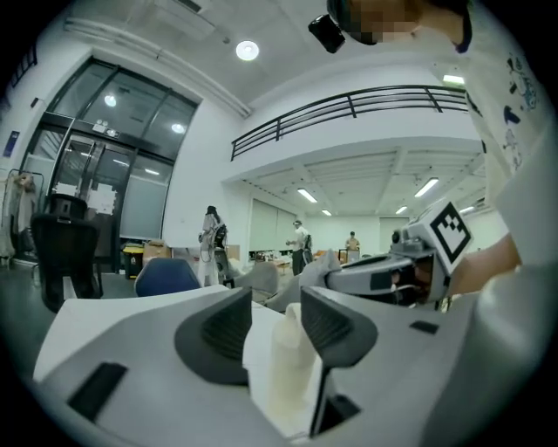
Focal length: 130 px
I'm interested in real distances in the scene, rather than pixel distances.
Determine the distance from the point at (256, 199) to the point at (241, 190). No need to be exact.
Around 0.7 m.
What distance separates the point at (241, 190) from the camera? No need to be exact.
The point at (241, 190) sits about 3.8 m away.
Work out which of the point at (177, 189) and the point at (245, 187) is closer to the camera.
The point at (177, 189) is closer.
